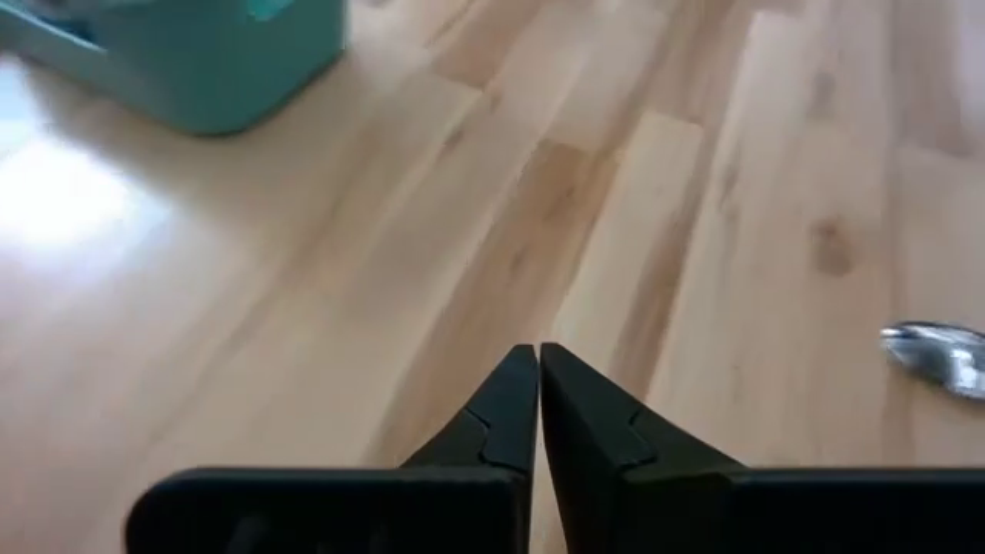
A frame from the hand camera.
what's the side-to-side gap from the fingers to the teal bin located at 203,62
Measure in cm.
Left 13.5 cm

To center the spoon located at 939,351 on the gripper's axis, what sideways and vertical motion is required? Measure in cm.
Right 17.4 cm / down 4.2 cm

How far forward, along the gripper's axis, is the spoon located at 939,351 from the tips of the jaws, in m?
About 0.087 m

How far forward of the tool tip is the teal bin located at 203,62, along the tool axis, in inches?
About 5.2 in

